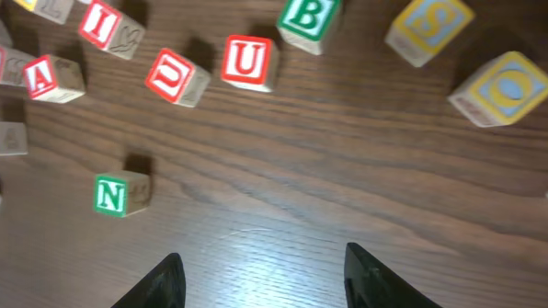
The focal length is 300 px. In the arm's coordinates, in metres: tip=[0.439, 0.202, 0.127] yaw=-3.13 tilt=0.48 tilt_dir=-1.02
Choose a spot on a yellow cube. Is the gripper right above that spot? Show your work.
Yellow cube: pixel (508, 86)
Spot straight below the gripper: (301, 207)
Gap right in the image ~ 0.114 m
Gap up in the image ~ 0.077 m
Image right, in the arm's axes = (cos(yaw), sin(yaw)) = (cos(-3.13), sin(-3.13)) = (-1.000, -0.012)
Image up, in the arm's axes = (-sin(yaw), cos(yaw)) = (0.012, -1.000)
Move = gap right * image right + gap up * image up = 0.114 * (-1.000, -0.012) + 0.077 * (0.012, -1.000) = (-0.113, -0.078) m
Goal = tip + move = (0.439, 0.202) + (-0.113, -0.078) = (0.326, 0.124) m
Distance to move = sqrt((-0.113)**2 + (-0.078)**2) = 0.137 m
Lined up (within 0.02 m)? 0.137 >= 0.02, so no
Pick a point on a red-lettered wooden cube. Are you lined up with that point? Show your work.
Red-lettered wooden cube: pixel (177, 79)
Spot straight below the gripper: (301, 207)
Gap right in the image ~ -0.084 m
Gap up in the image ~ 0.091 m
Image right, in the arm's axes = (cos(yaw), sin(yaw)) = (cos(-3.13), sin(-3.13)) = (-1.000, -0.012)
Image up, in the arm's axes = (-sin(yaw), cos(yaw)) = (0.012, -1.000)
Move = gap right * image right + gap up * image up = -0.084 * (-1.000, -0.012) + 0.091 * (0.012, -1.000) = (0.085, -0.090) m
Goal = tip + move = (0.439, 0.202) + (0.085, -0.090) = (0.524, 0.112) m
Distance to move = sqrt(0.085**2 + (-0.090)**2) = 0.124 m
Lined up (within 0.02 m)? 0.124 >= 0.02, so no
